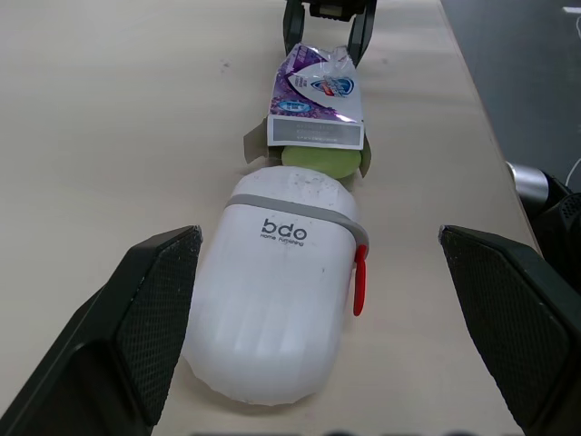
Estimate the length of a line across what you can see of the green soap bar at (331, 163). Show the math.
Actual size ≈ 4.6 cm
Endpoints: (282, 160), (360, 166)
Size in pixels = √((360 - 282)² + (166 - 160)²) = 78 px
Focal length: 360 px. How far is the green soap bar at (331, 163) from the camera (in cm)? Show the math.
Distance = focal length × actual size / size in pixels = 360 × 4.6 / 78 = 21.2 cm
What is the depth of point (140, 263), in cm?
7.1
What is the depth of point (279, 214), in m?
0.159
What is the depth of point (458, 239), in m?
0.092
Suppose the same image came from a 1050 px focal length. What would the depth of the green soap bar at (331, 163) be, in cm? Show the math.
Distance = focal length × actual size / size in pixels = 1050 × 4.6 / 78 = 61.9 cm
